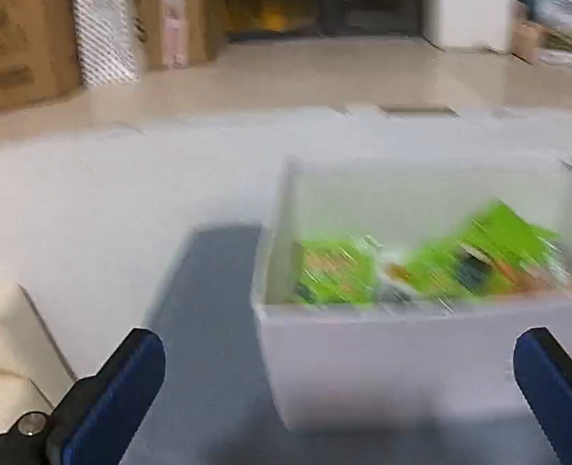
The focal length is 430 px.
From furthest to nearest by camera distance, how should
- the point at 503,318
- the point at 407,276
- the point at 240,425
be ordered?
the point at 407,276
the point at 240,425
the point at 503,318

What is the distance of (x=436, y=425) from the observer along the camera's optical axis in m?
0.269

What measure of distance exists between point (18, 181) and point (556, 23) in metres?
0.975

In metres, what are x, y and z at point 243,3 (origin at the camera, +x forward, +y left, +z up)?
(0.899, 0.114, 0.535)

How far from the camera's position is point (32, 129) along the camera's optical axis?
0.543 metres

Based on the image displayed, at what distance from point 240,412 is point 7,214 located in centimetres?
51.8

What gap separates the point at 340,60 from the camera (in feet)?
2.243

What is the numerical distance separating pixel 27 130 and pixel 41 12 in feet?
0.720

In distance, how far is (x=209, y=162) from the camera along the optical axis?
1.661 feet

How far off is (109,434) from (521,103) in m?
0.551

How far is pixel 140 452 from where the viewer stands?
272mm

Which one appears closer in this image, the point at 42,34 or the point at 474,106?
the point at 474,106

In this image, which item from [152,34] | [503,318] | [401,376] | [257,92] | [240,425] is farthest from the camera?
[152,34]

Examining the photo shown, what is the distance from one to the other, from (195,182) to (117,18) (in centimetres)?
39.1

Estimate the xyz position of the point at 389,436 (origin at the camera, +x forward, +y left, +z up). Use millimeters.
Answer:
(268, -69, -144)

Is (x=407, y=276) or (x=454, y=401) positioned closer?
(x=454, y=401)

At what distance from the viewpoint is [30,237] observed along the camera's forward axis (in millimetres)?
595

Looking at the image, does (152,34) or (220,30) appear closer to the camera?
(152,34)

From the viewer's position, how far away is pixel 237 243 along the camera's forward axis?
0.486m

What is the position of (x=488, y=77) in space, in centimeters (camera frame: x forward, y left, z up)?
(57.9, -31.4, 24.4)

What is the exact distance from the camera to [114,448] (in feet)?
0.269

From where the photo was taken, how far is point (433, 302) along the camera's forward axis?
28.9 cm

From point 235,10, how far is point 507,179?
2.612 ft
